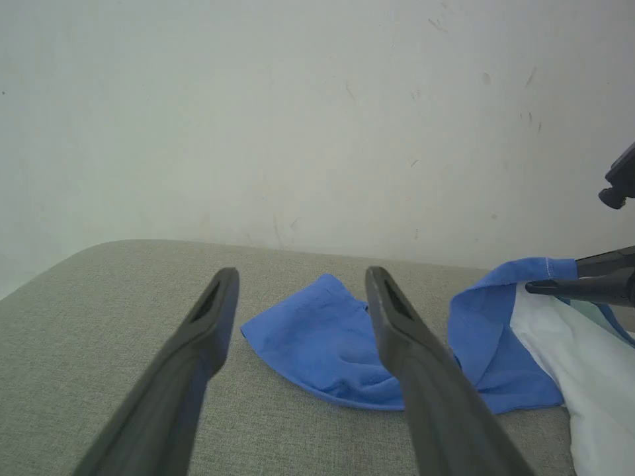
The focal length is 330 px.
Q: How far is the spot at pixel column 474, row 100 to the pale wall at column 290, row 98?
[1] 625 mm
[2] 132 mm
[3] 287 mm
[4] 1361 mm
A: 3
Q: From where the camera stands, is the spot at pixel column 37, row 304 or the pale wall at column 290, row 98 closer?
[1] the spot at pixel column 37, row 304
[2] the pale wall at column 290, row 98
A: 1
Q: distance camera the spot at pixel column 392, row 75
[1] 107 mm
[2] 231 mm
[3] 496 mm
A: 3
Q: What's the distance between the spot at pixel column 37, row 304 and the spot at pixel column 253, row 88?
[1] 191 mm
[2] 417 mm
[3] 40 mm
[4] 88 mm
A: 2
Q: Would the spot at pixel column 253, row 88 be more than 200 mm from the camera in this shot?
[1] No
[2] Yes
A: 2
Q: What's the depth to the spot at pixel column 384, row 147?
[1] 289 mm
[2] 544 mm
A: 2
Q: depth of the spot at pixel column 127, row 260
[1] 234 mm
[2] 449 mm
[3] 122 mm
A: 2
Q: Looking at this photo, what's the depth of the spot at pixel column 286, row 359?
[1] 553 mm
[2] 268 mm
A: 2
